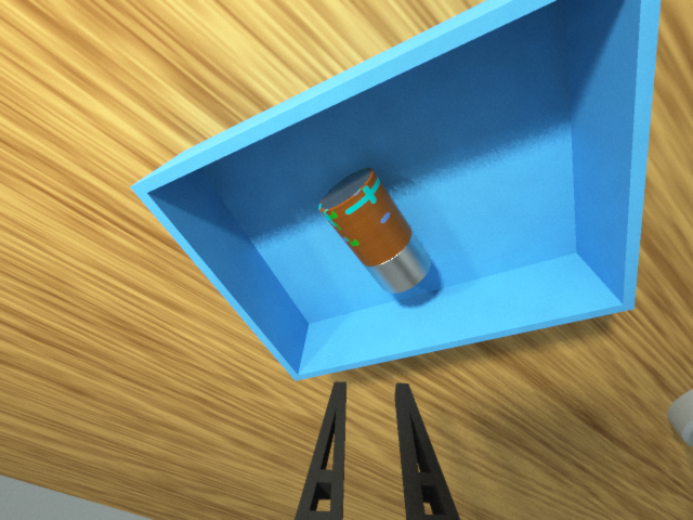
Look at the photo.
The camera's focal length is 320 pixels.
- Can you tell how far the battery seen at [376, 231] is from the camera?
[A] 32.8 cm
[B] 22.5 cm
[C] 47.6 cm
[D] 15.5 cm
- [D] 15.5 cm
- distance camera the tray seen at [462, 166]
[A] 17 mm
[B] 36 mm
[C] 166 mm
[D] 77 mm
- [C] 166 mm
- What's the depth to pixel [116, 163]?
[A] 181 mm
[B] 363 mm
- [A] 181 mm
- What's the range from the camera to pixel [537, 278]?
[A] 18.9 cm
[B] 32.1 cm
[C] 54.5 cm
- [A] 18.9 cm
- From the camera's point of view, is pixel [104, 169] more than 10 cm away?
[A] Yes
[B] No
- [A] Yes
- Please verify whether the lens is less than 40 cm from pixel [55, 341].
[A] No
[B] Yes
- [B] Yes
